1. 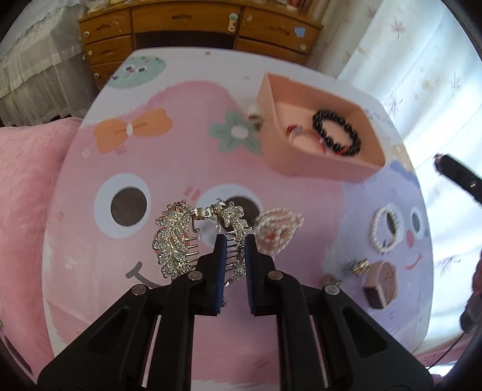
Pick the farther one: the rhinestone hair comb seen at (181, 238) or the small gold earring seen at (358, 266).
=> The small gold earring
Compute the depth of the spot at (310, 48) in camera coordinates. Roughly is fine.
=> 24 in
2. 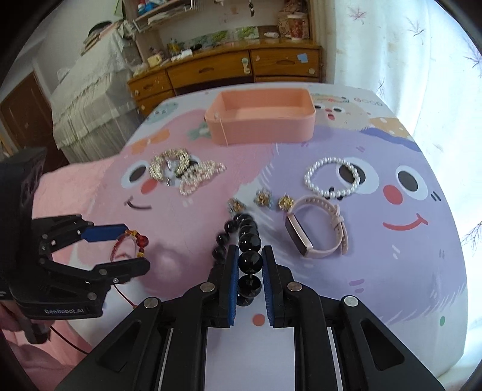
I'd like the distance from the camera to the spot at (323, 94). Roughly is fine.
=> 14 in
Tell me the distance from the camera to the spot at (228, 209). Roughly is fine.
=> 9 in
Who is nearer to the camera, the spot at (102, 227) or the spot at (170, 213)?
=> The spot at (102, 227)
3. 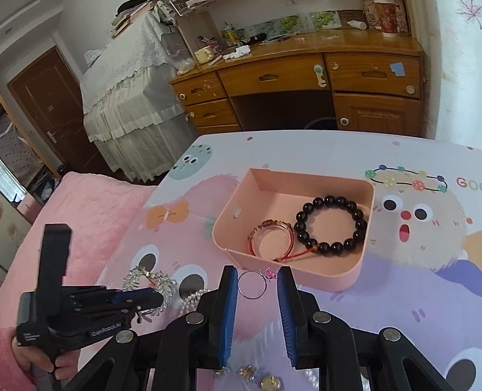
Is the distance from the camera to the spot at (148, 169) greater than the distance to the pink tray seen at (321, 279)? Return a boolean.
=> True
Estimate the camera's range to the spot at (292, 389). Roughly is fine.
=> 6 in
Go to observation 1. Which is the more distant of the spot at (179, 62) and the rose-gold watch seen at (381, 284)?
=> The spot at (179, 62)
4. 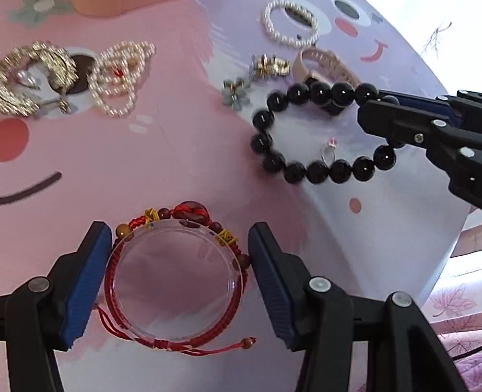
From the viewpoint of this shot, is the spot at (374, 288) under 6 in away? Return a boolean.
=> False
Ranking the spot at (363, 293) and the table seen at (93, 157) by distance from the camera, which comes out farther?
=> The spot at (363, 293)
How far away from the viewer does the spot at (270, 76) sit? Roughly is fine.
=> 9 in
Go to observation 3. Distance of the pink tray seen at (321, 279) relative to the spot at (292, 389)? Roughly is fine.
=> 5 in
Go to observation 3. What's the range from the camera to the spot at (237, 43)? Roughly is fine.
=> 49 in
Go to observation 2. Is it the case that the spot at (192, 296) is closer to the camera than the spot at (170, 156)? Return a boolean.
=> True
